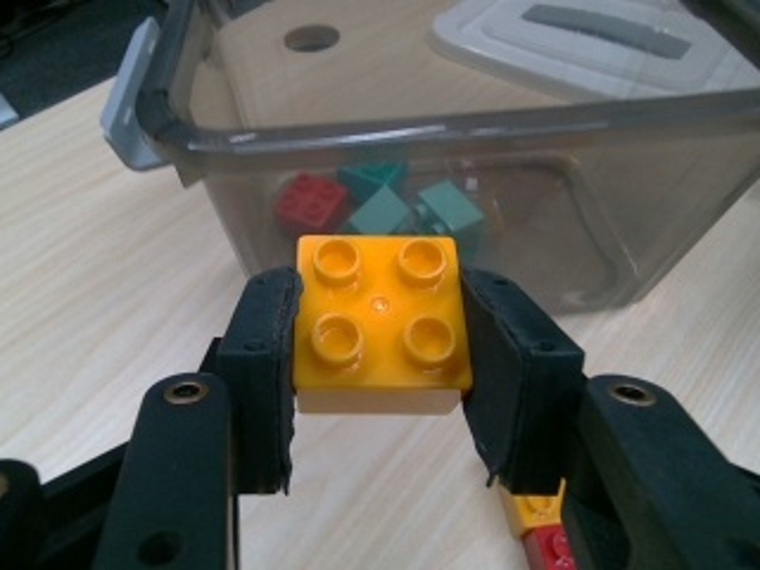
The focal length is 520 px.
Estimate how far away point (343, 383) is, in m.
0.09
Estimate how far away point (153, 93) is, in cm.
16.7
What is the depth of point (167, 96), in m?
0.17
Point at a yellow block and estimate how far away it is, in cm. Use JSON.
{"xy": [378, 326], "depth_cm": 9.8}
